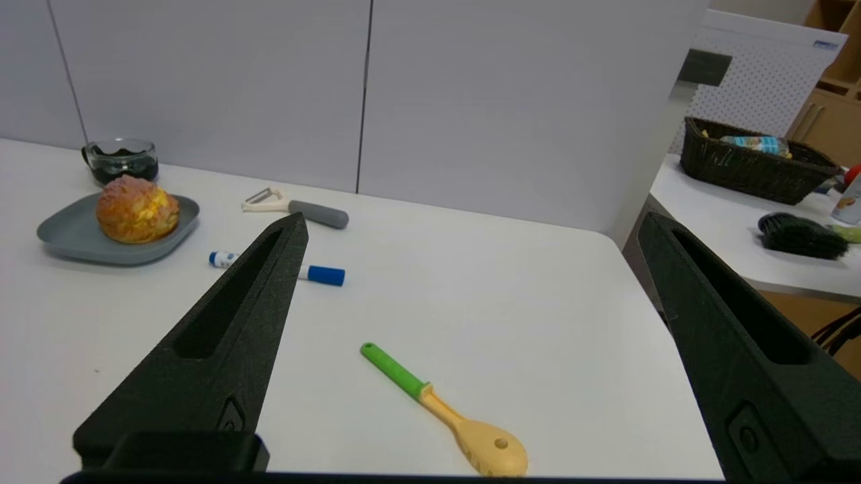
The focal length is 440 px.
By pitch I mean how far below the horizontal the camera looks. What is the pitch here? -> Around 32°
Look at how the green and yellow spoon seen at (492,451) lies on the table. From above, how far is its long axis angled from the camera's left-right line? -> Around 39°
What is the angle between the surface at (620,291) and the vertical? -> Around 90°
